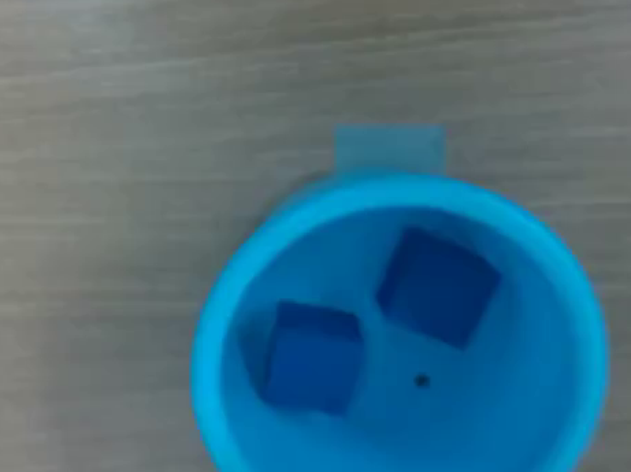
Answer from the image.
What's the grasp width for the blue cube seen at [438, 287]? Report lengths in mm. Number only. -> 31
